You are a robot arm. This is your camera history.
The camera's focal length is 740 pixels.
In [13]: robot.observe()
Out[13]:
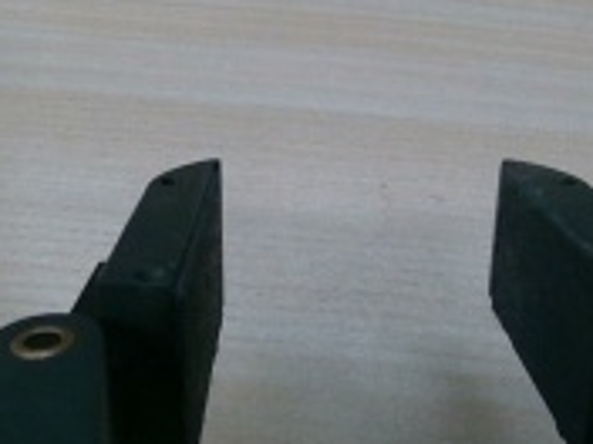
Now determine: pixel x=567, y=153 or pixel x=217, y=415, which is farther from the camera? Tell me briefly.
Ranking pixel x=567, y=153 and pixel x=217, y=415 by depth, the farther comes out as pixel x=567, y=153.
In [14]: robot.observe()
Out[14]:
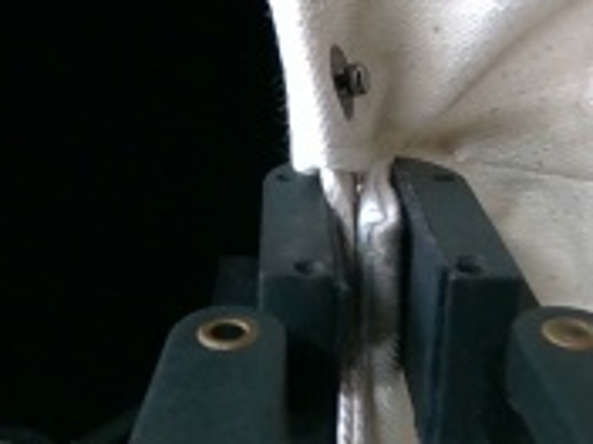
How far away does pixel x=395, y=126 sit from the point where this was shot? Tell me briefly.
Pixel x=395, y=126 is at a depth of 0.133 meters.
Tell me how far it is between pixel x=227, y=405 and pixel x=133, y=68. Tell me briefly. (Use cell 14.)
The distance of pixel x=227, y=405 from pixel x=133, y=68 is about 1.154 meters.
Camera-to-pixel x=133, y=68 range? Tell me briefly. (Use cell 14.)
The depth of pixel x=133, y=68 is 1.160 meters.
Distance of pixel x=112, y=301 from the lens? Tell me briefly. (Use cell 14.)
Pixel x=112, y=301 has a depth from the camera of 1.172 meters.
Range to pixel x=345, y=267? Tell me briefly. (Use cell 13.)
The camera is separated from pixel x=345, y=267 by 0.131 meters.
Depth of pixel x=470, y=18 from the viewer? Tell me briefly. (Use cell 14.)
Measured from the camera, pixel x=470, y=18 is 0.127 meters away.
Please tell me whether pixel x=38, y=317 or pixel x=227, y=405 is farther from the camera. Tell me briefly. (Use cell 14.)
Out of pixel x=38, y=317 and pixel x=227, y=405, the one further from the camera is pixel x=38, y=317.
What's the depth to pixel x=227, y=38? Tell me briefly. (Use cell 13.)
The range from the camera to pixel x=227, y=38 is 0.159 meters.
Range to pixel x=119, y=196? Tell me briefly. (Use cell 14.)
Pixel x=119, y=196 lies at roughly 1.165 meters from the camera.
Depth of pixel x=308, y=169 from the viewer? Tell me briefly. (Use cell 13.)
Pixel x=308, y=169 has a depth from the camera of 0.141 meters.
